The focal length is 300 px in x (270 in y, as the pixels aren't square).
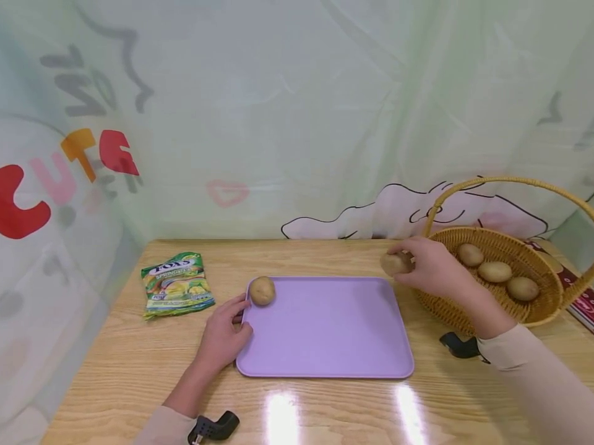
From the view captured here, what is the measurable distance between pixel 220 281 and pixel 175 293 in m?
0.099

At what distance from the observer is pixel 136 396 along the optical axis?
0.476 m

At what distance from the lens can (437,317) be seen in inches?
22.24

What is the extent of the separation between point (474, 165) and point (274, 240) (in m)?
0.464

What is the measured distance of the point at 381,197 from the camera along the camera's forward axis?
2.218 feet

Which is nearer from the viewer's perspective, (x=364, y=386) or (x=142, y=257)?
(x=364, y=386)

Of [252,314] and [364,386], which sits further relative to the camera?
[252,314]

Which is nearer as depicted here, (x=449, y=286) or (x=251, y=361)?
(x=449, y=286)

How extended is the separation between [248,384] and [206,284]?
23.1 cm

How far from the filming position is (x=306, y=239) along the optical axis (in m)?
0.754

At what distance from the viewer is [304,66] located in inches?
15.58

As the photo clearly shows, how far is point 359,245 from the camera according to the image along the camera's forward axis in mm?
724

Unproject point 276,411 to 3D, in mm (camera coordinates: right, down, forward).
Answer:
(-32, 324, 455)

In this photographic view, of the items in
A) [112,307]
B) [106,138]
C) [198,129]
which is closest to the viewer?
[198,129]

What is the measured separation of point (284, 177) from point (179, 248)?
359 millimetres

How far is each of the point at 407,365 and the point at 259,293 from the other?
0.293m

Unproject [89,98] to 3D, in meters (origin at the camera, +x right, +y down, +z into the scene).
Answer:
(-0.331, -0.219, 0.467)

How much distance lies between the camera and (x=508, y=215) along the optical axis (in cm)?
66.4

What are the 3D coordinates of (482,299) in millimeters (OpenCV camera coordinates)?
(248, 114, 399)

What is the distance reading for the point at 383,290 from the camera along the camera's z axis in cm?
61.0

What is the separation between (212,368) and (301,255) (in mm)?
327

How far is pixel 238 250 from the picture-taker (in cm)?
72.1

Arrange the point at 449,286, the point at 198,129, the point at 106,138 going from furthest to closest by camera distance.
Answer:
the point at 106,138, the point at 198,129, the point at 449,286
